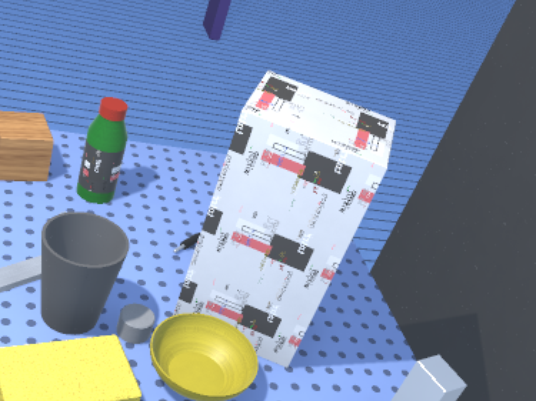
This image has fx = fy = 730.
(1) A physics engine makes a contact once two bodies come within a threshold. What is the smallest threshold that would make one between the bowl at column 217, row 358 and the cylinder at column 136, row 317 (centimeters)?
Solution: 1.0 centimetres.
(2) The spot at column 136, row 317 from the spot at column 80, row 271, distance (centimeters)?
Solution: 9.3 centimetres.
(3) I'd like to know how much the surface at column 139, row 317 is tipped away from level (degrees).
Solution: 0 degrees.
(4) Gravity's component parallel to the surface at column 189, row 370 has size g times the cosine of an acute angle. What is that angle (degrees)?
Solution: 90 degrees.
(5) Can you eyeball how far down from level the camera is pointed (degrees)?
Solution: 31 degrees.
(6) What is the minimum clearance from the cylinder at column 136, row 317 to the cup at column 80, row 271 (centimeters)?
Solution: 1.7 centimetres.
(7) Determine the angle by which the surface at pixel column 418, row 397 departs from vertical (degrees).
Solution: 0 degrees.
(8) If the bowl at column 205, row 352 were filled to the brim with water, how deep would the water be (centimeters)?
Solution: 3.0 centimetres.
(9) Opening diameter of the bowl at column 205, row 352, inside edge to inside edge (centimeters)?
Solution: 10.0 centimetres.
